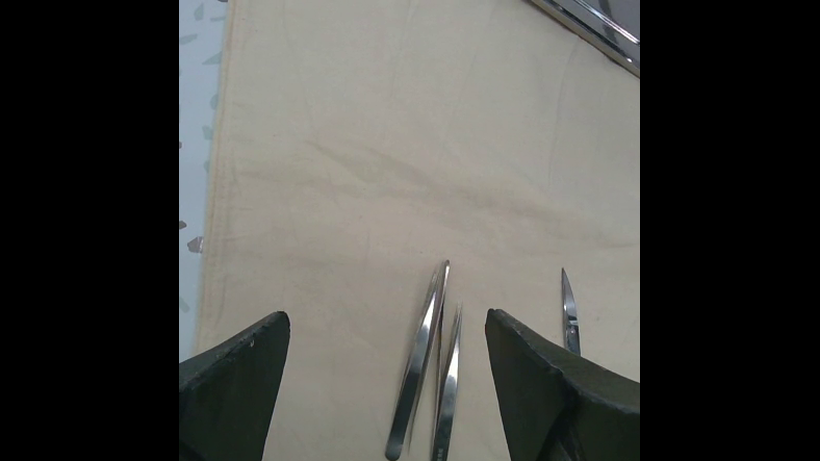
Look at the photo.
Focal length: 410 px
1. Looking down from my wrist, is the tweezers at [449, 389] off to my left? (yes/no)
No
